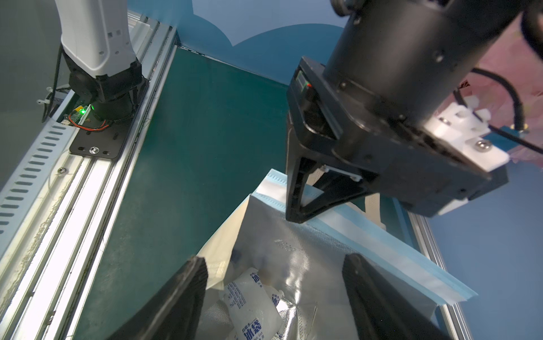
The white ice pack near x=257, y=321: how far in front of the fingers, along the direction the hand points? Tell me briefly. Approx. 0.088m.
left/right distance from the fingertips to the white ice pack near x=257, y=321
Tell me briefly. 0.022m left, more or less.
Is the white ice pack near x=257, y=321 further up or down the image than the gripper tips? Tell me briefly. The white ice pack near x=257, y=321 is further down in the image.
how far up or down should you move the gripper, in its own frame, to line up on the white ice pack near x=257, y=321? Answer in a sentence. The white ice pack near x=257, y=321 is 0.235m down.
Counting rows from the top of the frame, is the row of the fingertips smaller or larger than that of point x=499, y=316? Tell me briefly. The row number is smaller for the fingertips.
